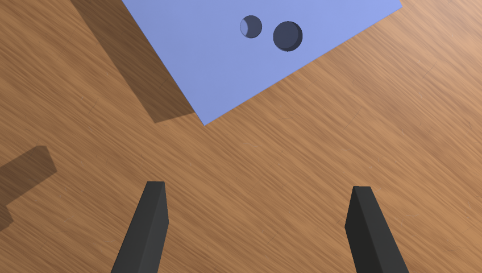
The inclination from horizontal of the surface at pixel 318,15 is 0 degrees.
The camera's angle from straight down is 16 degrees.
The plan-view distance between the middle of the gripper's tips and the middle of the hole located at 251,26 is 2.2 in.
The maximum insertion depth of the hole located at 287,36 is 1.3 in.
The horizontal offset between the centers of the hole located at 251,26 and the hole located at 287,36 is 1.1 in.
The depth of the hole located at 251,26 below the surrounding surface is 0.6 in.
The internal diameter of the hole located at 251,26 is 0.6 in.
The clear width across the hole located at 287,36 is 0.9 in.
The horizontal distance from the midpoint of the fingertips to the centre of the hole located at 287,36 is 2.2 in.
